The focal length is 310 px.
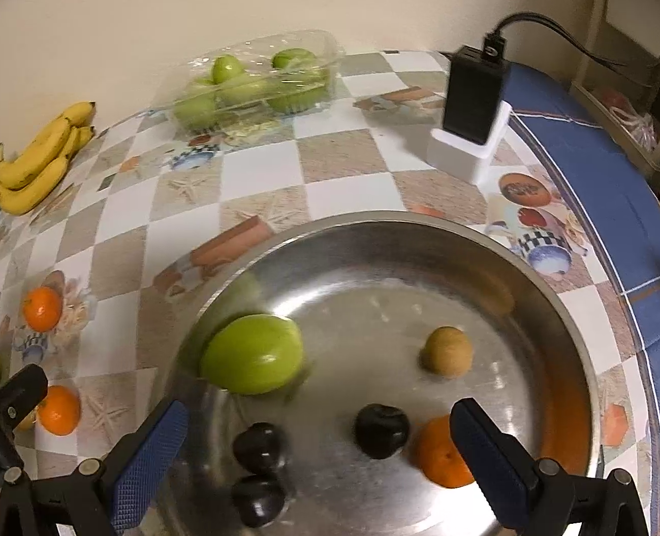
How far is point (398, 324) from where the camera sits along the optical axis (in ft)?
0.551

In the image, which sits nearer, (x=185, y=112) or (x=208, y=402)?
(x=208, y=402)

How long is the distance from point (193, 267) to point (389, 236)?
0.429 ft

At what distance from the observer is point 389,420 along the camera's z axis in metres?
0.125

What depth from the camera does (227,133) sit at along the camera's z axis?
275 millimetres

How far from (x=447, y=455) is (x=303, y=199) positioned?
0.603ft

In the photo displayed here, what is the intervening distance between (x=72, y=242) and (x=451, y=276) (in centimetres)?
33.3

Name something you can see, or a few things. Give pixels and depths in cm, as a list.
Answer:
- green fruit [253,355]: 13.6 cm
- small brownish fruit [447,351]: 13.9 cm
- steel bowl [567,328]: 12.7 cm
- orange [442,455]: 10.9 cm

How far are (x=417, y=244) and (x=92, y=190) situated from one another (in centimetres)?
33.8

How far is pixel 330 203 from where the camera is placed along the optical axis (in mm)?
217

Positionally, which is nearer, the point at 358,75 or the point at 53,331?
the point at 53,331

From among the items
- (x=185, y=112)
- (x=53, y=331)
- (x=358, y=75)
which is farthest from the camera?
(x=358, y=75)

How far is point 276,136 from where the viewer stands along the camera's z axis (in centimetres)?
26.3

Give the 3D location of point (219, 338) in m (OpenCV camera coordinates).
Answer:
(-0.054, 0.034, 0.143)

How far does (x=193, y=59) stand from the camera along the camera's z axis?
295mm

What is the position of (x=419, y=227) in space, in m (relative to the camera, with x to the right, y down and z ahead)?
(0.048, -0.023, 0.164)

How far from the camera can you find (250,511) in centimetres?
10.7

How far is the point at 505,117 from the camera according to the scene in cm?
22.2
